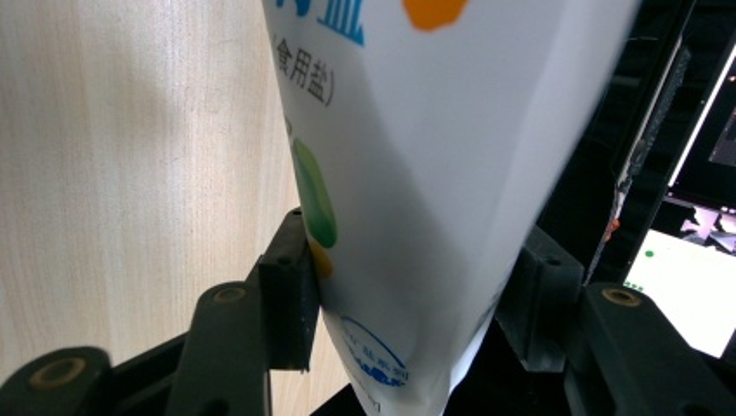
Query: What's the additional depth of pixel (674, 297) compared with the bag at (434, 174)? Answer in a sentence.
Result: Pixel (674, 297) is farther from the camera than the bag at (434, 174) by 100.7 cm.
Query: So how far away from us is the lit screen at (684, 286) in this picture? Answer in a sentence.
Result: The image puts the lit screen at (684, 286) at a depth of 104.9 cm.
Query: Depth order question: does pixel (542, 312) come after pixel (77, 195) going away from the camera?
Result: No
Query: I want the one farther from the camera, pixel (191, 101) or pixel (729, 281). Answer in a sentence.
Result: Out of pixel (191, 101) and pixel (729, 281), the one further from the camera is pixel (729, 281).
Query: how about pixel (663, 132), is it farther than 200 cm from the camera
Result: No
